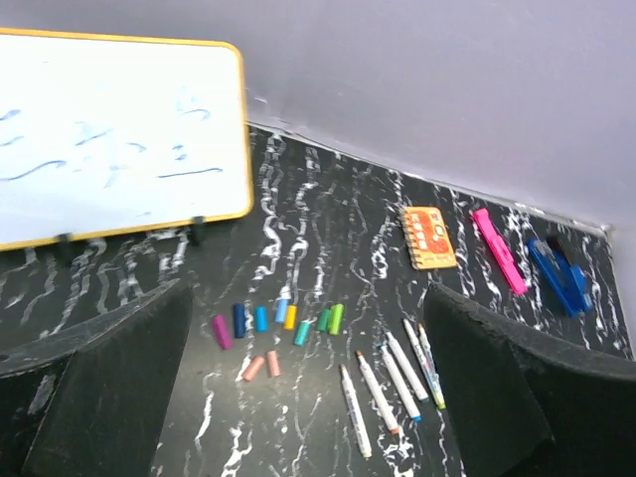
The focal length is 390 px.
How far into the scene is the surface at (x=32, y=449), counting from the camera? 7 cm
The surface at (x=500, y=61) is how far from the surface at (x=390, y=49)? 14 cm
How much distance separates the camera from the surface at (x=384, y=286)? 58 cm
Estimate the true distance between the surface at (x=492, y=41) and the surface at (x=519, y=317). 43 cm
